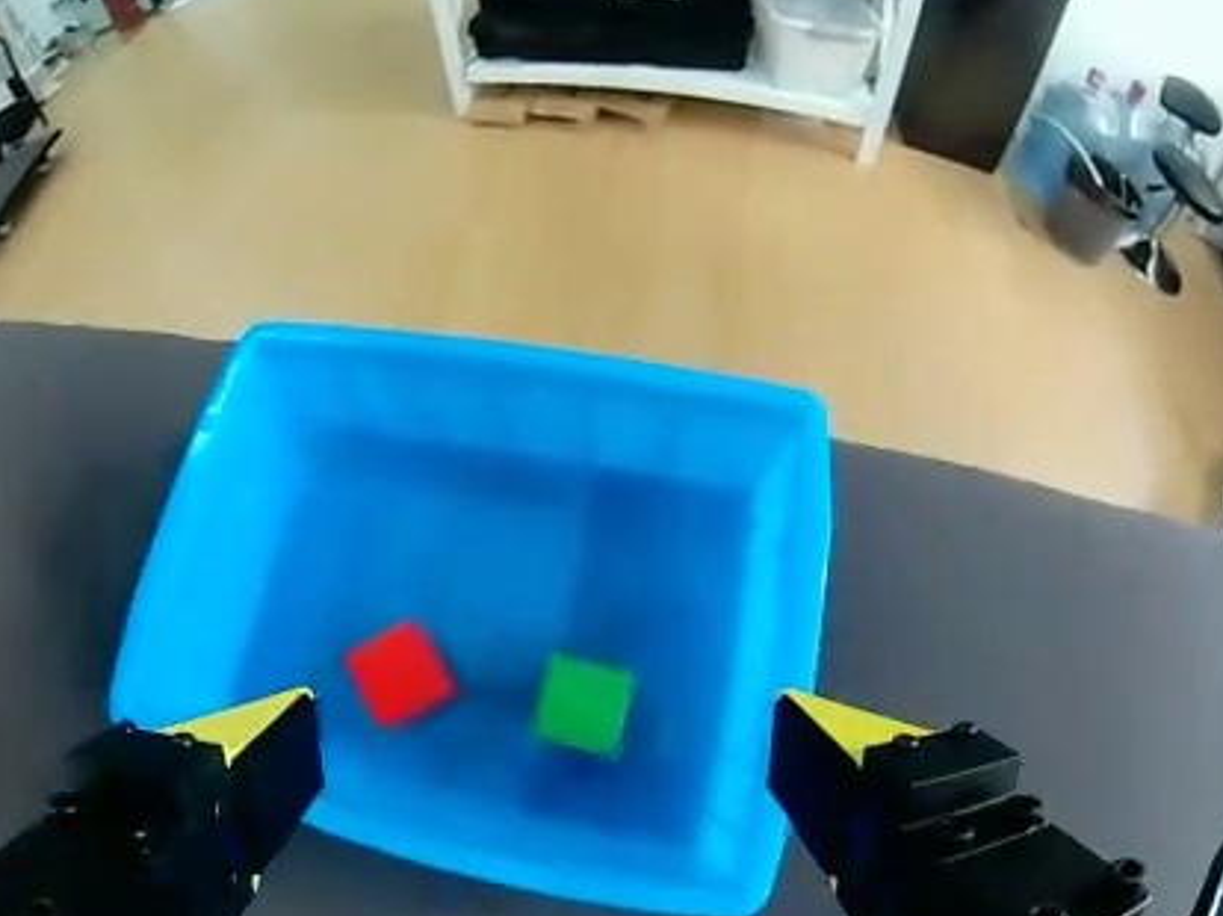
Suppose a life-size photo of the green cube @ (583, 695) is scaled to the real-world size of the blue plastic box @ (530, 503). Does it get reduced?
no
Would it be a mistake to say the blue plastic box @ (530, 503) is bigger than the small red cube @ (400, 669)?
no
